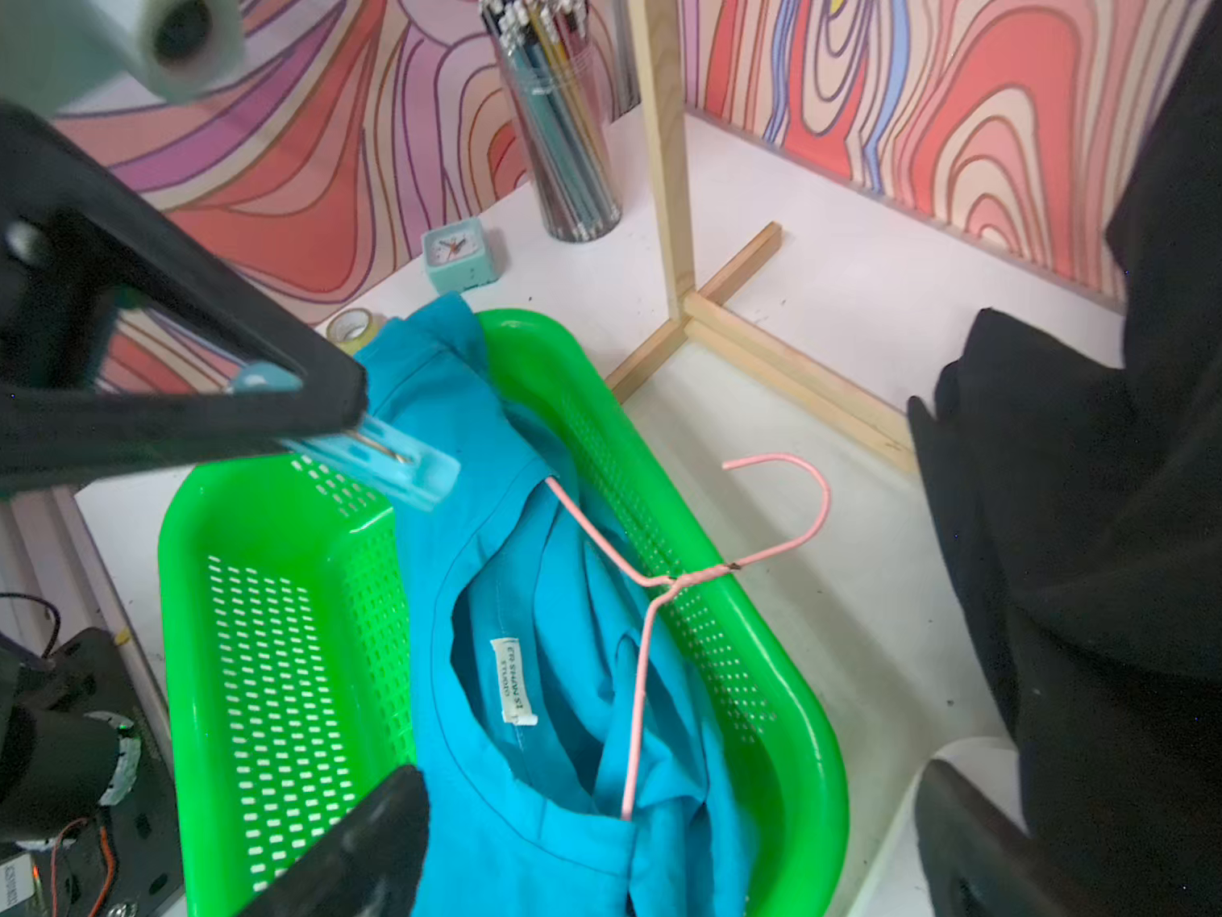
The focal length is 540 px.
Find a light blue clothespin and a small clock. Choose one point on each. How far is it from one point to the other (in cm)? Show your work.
Light blue clothespin: pixel (376, 455), depth ≈ 14.4 cm
Small clock: pixel (456, 256), depth ≈ 51.9 cm
Gap across the image ≈ 23.5 cm
Depth gap = 51.9 − 14.4 = 37.5 cm
Distance = √(gap across the image² + depth gap²) = √(23.5² + 37.5²) = 44.3 cm
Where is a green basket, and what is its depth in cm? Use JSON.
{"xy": [284, 599], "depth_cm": 35.5}
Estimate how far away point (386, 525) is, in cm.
41.1
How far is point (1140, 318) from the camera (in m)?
0.28
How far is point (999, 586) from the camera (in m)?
0.28
